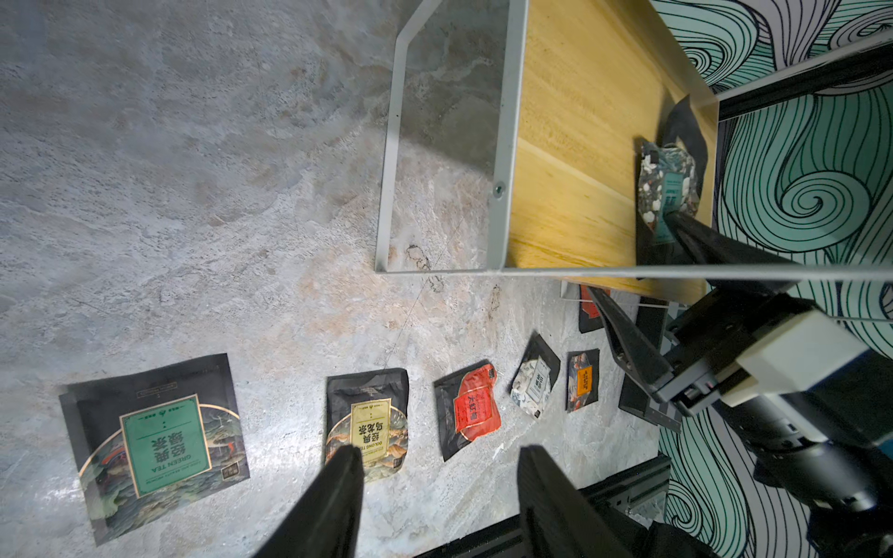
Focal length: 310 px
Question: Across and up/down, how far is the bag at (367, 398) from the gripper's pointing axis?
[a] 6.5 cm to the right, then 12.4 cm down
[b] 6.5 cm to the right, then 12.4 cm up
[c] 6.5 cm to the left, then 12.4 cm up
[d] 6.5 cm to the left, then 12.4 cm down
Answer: [d]

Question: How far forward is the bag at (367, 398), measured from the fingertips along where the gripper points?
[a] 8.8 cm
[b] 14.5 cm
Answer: [b]

